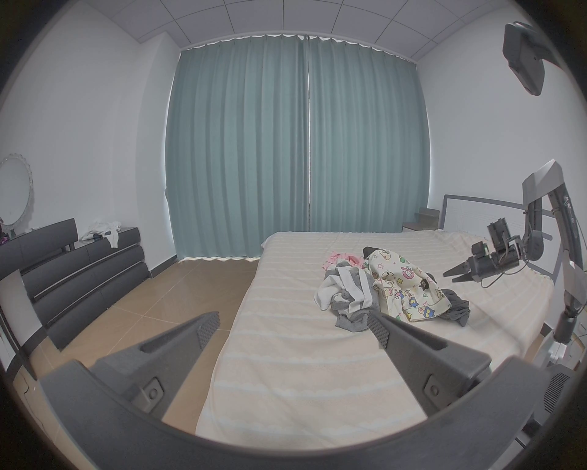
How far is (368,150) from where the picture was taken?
1.576 metres

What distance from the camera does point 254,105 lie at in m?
1.397

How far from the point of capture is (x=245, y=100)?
137.3 centimetres

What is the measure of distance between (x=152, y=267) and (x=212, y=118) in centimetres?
176.1

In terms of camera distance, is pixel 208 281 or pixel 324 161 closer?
pixel 208 281

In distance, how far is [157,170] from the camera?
52.90 inches

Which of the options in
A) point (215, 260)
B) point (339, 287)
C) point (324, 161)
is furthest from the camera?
point (215, 260)

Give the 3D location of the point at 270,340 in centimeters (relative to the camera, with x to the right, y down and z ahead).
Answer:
(-5.6, 26.5, 35.4)

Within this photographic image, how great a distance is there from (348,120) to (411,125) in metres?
0.923

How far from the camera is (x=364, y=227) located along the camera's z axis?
5.956 ft

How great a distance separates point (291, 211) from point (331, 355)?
4.953ft

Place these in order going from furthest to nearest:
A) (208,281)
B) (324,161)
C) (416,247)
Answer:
1. (324,161)
2. (208,281)
3. (416,247)

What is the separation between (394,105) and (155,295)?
3.293m

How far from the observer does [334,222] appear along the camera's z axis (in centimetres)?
178.0

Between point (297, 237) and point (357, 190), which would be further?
point (357, 190)

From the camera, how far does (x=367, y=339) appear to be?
33.8cm

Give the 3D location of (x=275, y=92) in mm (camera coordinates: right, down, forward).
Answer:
(-189, -1552, 1361)

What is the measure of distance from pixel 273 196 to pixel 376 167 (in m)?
1.249

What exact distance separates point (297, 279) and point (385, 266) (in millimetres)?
350

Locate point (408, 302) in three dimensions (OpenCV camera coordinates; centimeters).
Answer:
(36.9, 21.4, 41.2)

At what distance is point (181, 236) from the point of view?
5.650 feet

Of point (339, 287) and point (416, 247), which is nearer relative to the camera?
point (339, 287)

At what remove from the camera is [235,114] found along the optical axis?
4.647 feet
